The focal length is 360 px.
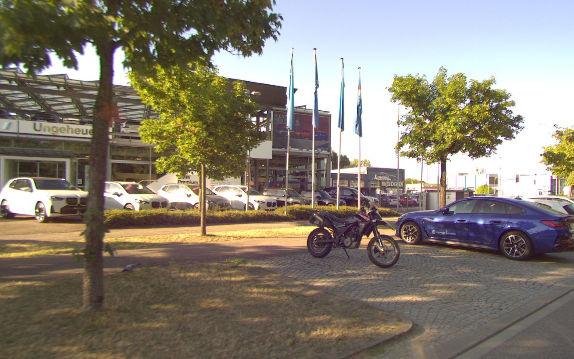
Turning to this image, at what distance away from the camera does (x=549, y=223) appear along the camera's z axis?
26.1 ft

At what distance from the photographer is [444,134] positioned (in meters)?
18.1

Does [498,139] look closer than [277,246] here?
No

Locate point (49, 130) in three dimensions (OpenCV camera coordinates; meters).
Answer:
(-15.06, -2.98, 23.94)

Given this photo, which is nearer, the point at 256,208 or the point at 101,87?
the point at 101,87

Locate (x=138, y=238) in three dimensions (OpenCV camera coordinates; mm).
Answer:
(-4059, 1570, 10154)

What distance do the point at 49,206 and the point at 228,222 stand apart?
254 inches

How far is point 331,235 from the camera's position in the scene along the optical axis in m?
7.85

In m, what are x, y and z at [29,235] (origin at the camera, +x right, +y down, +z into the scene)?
(-7.11, 1.50, 10.38)

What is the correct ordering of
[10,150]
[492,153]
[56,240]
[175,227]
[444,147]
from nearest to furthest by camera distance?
[56,240]
[175,227]
[444,147]
[492,153]
[10,150]

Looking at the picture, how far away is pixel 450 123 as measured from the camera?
17425 mm

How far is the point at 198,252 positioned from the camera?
26.6ft

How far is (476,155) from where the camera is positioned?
20.3 meters

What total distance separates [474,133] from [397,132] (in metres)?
11.2

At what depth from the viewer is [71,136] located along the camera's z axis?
24.8 m

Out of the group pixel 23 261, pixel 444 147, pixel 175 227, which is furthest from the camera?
pixel 444 147

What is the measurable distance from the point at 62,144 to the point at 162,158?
1383cm

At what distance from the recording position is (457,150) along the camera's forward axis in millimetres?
21610

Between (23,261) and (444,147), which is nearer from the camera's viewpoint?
(23,261)

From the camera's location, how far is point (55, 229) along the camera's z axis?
11.8 m

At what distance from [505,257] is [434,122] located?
12.2 meters

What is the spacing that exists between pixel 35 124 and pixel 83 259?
20739mm

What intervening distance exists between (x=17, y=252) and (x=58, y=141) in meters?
19.5
